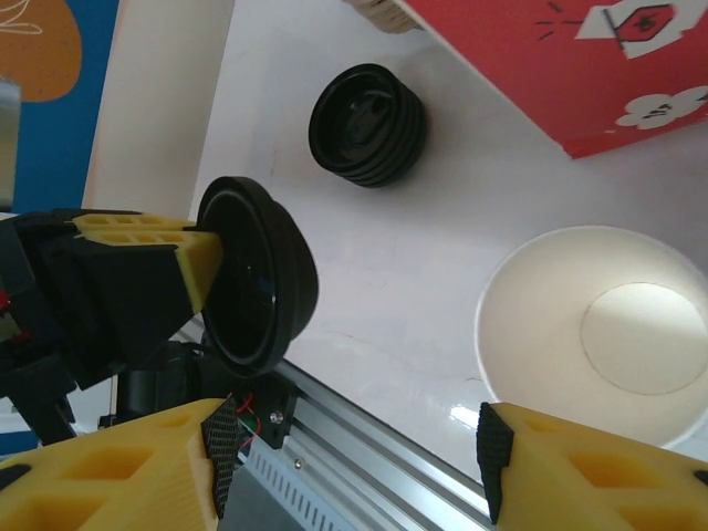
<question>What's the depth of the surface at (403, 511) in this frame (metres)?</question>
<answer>Measured from the camera, the surface at (403, 511) is 0.337 m away.</answer>
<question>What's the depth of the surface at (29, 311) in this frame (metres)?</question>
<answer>Measured from the camera, the surface at (29, 311) is 0.148 m away.</answer>
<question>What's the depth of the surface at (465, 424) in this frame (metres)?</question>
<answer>Measured from the camera, the surface at (465, 424) is 0.308 m away.</answer>
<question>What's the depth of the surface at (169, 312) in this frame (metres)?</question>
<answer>Measured from the camera, the surface at (169, 312) is 0.193 m away.</answer>
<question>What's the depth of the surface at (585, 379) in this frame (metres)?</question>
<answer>Measured from the camera, the surface at (585, 379) is 0.252 m away.</answer>
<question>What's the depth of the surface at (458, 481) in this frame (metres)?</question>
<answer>Measured from the camera, the surface at (458, 481) is 0.308 m away.</answer>
